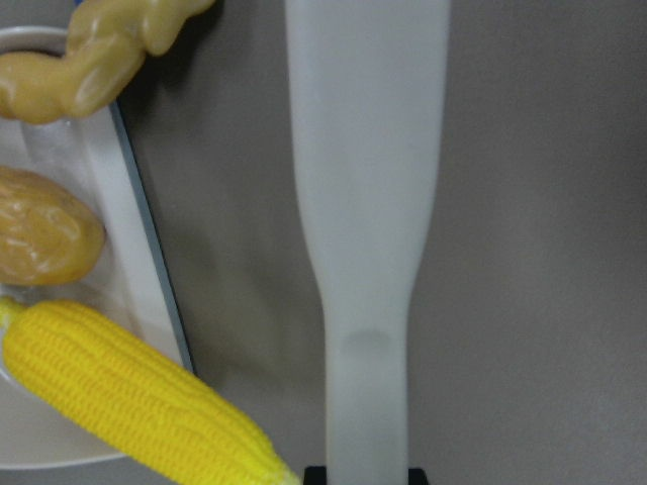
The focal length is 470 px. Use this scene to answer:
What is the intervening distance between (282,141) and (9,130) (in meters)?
0.163

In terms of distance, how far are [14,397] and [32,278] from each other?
10.8cm

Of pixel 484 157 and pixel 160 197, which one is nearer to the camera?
pixel 484 157

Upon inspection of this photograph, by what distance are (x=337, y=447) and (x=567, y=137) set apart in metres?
0.176

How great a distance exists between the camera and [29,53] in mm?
224

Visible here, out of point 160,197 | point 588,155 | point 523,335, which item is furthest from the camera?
point 160,197

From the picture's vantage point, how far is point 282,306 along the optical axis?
267 mm

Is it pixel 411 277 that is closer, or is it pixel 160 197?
pixel 411 277

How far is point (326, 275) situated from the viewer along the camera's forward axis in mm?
131

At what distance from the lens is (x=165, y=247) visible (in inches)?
10.83

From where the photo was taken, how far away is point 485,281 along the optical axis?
0.241 metres

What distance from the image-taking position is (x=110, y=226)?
10.63 inches

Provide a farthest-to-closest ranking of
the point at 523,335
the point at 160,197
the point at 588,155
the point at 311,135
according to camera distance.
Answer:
the point at 160,197 → the point at 523,335 → the point at 588,155 → the point at 311,135

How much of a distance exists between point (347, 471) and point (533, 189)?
160 mm

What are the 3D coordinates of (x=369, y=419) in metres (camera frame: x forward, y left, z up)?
(0.136, -0.013, -0.052)

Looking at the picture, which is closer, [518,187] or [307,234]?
[307,234]

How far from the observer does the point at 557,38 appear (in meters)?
0.213

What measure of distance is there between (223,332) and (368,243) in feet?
0.576

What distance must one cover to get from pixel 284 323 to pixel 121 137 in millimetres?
140

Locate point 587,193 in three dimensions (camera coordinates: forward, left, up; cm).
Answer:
(22.3, -12.6, 2.3)

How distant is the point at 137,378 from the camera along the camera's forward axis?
0.235 m

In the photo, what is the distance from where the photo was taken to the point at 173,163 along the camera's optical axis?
263mm

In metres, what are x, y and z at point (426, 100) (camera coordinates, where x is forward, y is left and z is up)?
(0.122, -0.026, 0.037)
